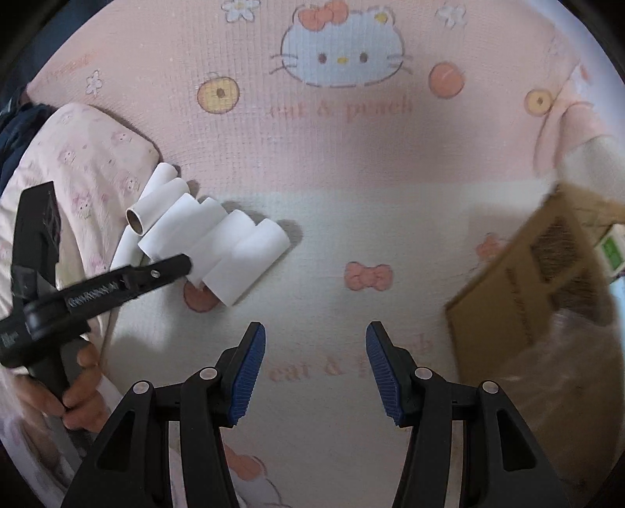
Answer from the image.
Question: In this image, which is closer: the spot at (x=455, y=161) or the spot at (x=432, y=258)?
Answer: the spot at (x=432, y=258)

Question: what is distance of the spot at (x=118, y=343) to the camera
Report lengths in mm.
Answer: approximately 219 mm

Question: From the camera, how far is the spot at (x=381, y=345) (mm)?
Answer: approximately 96 mm

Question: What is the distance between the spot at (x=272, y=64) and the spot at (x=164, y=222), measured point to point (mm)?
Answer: approximately 262 mm

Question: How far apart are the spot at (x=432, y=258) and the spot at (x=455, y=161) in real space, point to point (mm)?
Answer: approximately 189 mm

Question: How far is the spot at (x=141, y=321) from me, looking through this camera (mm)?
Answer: approximately 236 mm

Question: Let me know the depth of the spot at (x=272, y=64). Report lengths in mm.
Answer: approximately 249 mm

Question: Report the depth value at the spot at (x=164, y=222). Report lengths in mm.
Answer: approximately 258 mm

